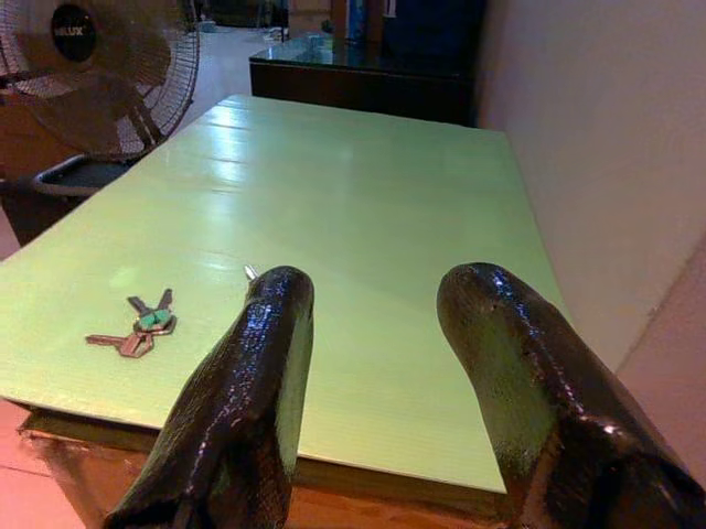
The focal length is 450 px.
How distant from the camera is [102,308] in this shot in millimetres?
323

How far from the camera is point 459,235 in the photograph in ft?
1.451

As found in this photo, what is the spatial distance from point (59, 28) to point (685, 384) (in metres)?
1.026

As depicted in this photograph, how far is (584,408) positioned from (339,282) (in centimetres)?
30.9

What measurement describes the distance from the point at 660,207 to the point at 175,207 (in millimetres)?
404

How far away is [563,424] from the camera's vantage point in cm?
6.1

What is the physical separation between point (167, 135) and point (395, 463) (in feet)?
2.886

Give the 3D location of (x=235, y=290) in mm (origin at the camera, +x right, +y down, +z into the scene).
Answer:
(-91, 25, 349)

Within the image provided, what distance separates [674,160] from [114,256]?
404mm

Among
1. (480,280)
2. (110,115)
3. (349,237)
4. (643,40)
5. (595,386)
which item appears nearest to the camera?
(595,386)

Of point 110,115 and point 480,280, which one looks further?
point 110,115

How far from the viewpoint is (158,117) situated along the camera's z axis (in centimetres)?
92.6

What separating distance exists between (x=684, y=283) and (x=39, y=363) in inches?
14.69

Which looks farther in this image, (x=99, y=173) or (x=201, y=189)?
(x=99, y=173)

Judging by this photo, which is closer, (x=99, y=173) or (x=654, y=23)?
(x=654, y=23)

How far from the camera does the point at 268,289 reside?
0.281ft

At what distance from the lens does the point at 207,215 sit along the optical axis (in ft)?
1.453

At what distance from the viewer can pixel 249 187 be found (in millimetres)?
498

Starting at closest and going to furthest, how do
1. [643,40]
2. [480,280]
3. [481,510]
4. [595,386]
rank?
[595,386]
[480,280]
[481,510]
[643,40]

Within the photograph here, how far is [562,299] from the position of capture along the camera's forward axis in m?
0.374

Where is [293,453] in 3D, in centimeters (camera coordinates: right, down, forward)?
(-1.0, 3.3, 7.5)

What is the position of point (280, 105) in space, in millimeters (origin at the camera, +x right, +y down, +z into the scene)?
(-122, -256, 754)

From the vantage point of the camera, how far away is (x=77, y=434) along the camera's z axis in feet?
0.859
